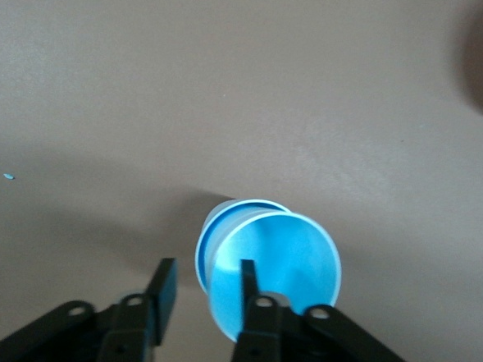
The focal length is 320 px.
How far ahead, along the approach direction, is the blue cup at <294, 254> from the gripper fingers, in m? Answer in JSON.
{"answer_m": 0.072}
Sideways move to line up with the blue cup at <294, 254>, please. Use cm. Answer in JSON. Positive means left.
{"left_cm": -6.1}
